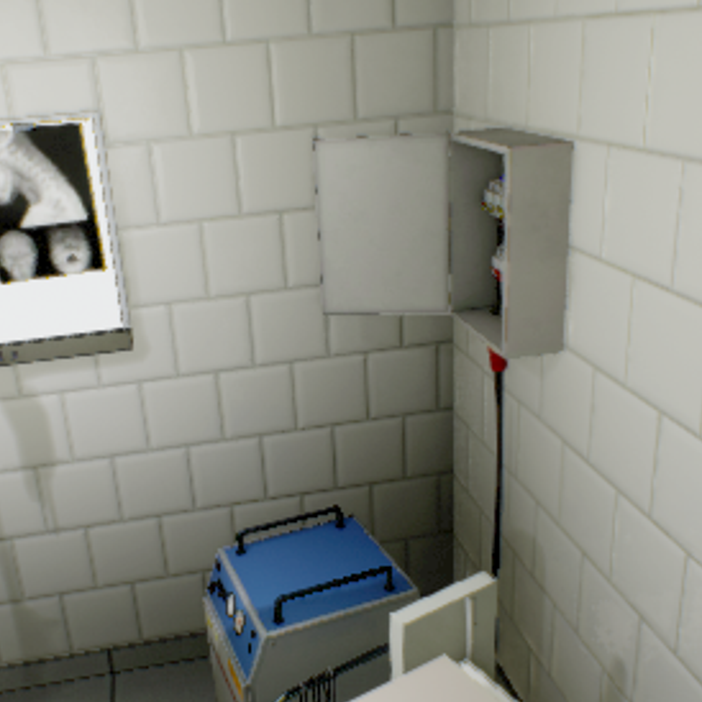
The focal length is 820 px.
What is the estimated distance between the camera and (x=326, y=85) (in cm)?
243

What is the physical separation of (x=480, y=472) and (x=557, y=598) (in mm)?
540

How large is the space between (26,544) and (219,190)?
1.36 meters

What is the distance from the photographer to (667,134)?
5.16 ft

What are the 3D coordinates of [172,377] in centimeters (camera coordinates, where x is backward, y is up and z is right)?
(-261, -9, -59)

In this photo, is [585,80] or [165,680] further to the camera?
[165,680]

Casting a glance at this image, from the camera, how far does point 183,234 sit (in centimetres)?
247

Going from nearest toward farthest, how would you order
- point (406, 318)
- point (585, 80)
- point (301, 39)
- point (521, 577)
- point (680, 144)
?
point (680, 144) → point (585, 80) → point (301, 39) → point (521, 577) → point (406, 318)

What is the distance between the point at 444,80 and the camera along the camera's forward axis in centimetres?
252

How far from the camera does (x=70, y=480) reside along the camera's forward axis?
8.67ft

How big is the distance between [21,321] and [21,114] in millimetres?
594

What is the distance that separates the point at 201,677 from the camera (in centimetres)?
289

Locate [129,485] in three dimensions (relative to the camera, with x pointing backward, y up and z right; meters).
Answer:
(-2.70, -0.45, -0.76)

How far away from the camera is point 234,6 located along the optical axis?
229 cm

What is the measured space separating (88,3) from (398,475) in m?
1.82

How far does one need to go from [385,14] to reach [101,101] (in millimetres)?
863

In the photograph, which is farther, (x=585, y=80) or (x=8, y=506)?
(x=8, y=506)

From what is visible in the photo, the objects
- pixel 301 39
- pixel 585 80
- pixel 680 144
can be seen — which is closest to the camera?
pixel 680 144

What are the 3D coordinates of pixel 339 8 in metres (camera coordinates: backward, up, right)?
(-2.37, 0.99, -0.05)

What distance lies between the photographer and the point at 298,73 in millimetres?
2395

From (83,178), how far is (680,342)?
158 centimetres

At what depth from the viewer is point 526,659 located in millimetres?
2575

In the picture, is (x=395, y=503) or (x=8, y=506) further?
(x=395, y=503)
